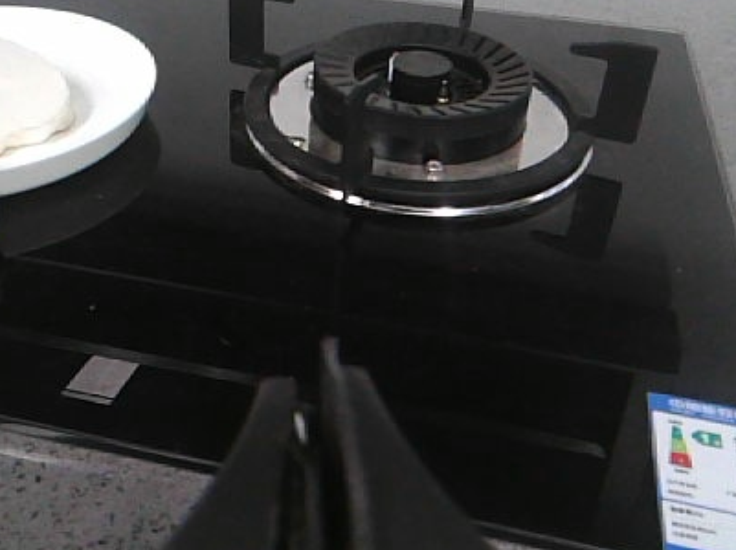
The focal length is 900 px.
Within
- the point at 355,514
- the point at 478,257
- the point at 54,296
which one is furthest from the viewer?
the point at 478,257

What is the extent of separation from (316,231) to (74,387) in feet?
0.415

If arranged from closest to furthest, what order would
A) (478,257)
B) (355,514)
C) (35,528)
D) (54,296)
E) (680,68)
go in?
1. (355,514)
2. (35,528)
3. (54,296)
4. (478,257)
5. (680,68)

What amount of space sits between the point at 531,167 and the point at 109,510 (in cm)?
24.3

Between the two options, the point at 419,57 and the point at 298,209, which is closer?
the point at 298,209

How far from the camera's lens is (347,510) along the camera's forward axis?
0.084 m

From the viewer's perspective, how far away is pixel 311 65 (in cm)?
49.9

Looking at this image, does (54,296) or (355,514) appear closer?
(355,514)

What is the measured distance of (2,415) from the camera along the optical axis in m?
0.295

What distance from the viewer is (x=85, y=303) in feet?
1.114

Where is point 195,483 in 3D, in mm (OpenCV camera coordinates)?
(-54, 65, 287)

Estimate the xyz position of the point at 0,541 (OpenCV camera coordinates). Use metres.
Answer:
(-0.106, 0.077, 0.264)

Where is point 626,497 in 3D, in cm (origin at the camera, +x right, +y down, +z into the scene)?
(7.8, 6.7, 29.0)

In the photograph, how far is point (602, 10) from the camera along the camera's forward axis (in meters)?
0.631

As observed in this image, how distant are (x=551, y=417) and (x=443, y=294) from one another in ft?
0.226

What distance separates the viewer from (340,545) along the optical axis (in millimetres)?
89

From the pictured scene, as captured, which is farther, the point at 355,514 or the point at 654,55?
the point at 654,55

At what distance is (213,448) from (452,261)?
0.443 ft

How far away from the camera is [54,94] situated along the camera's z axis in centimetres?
43.4

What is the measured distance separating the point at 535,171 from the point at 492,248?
0.177ft

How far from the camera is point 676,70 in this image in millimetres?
552

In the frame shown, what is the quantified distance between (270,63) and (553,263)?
0.656ft

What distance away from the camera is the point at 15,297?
13.29 inches
